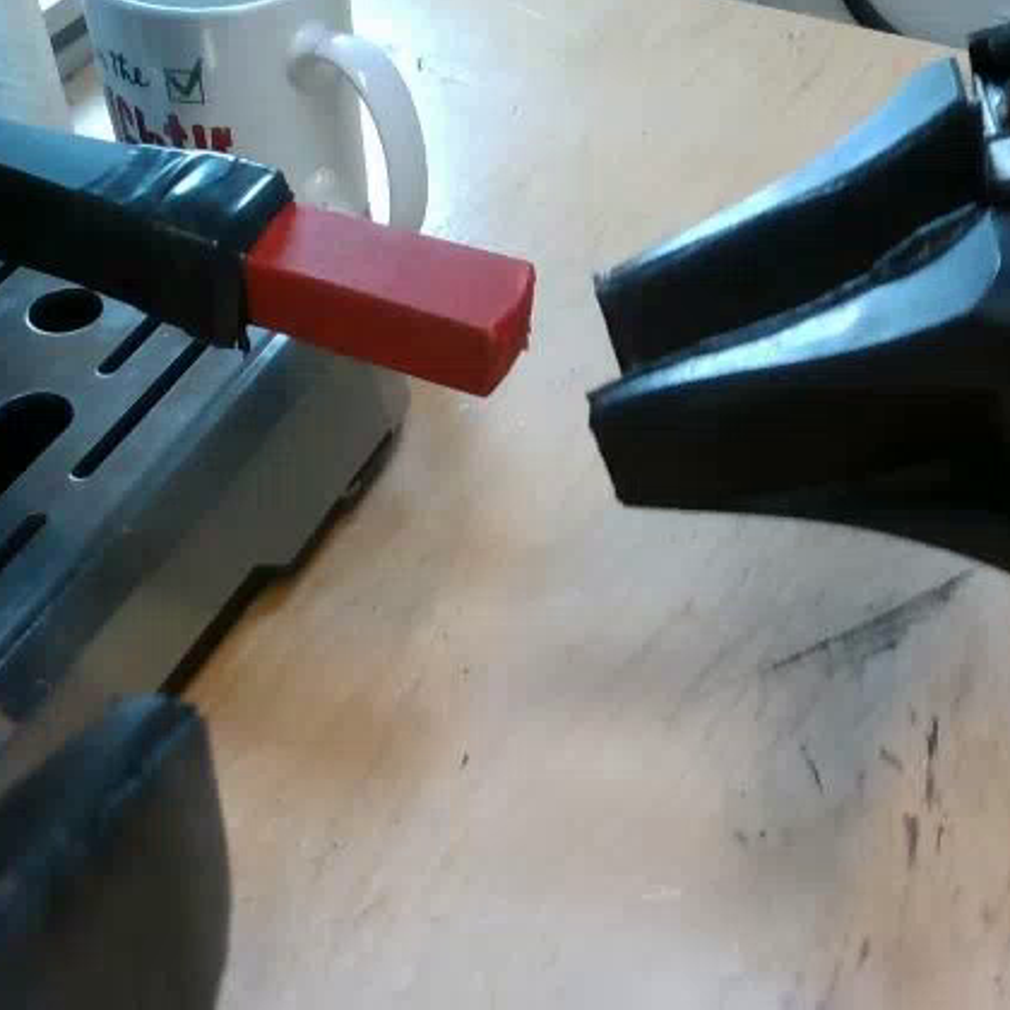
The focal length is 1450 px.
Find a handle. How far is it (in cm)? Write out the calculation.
Position in the image: (63, 191)
Endpoints: (132, 304), (184, 151)
Size in the image = sqrt((184 - 132)^2 + (304 - 151)^2) = 162 px
True size ≈ 2.8 cm
Distance from the camera = focal length * true size / size in the image = 1450 * 2.8 / 162 = 25.1 cm
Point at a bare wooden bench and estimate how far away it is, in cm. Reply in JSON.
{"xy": [638, 676], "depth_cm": 37.6}
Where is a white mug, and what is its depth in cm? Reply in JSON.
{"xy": [220, 25], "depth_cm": 42.4}
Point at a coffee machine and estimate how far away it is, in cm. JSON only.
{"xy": [313, 434], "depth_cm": 38.0}
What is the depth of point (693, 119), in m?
0.566
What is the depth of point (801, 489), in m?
0.233
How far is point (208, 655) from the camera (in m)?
0.377
